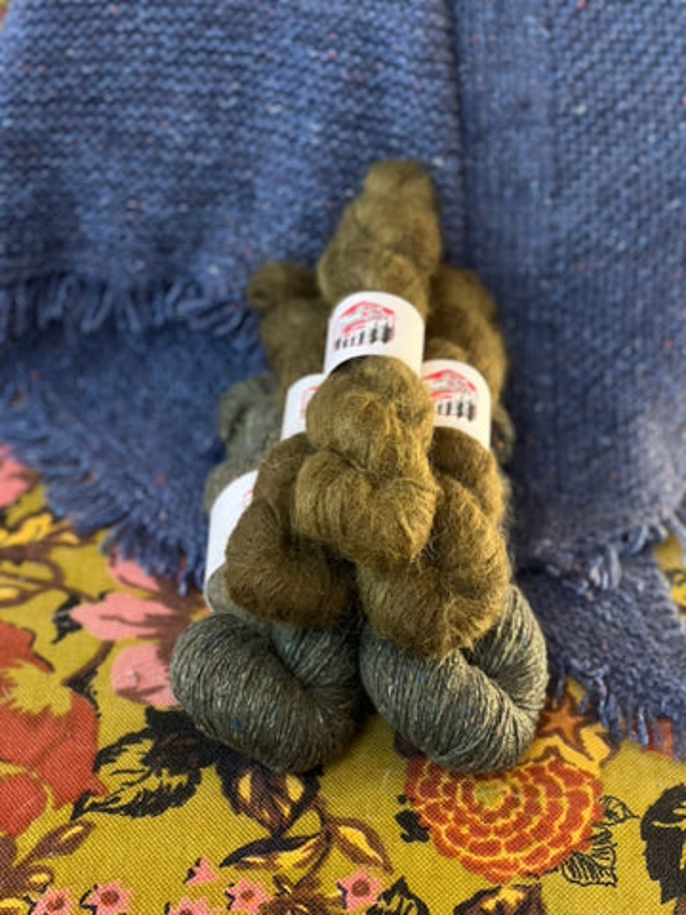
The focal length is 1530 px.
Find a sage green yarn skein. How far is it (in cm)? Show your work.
Position in the image: (254, 654)
Endpoints: (231, 387), (281, 769)
Apparent size = √((281 - 231)² + (769 - 387)²) = 385 px
True size ≈ 16.9 cm
Distance from the camera = focal length · true size / apparent size = 1530 · 16.9 / 385 = 67.2 cm
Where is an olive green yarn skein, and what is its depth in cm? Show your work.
Position in the image: (374, 391)
Endpoints: (363, 559), (393, 162)
Apparent size = √((393 - 363)² + (559 - 162)²) = 398 px
True size ≈ 17.1 cm
Distance from the camera = focal length · true size / apparent size = 1530 · 17.1 / 398 = 65.7 cm
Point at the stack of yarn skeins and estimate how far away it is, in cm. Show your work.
Position in the image: (366, 511)
Endpoints: (332, 757), (383, 162)
Apparent size = √((383 - 332)² + (757 - 162)²) = 597 px
True size ≈ 26.1 cm
Distance from the camera = focal length · true size / apparent size = 1530 · 26.1 / 597 = 66.9 cm
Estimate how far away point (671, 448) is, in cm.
87.5
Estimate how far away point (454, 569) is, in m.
0.64
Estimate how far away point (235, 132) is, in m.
0.84
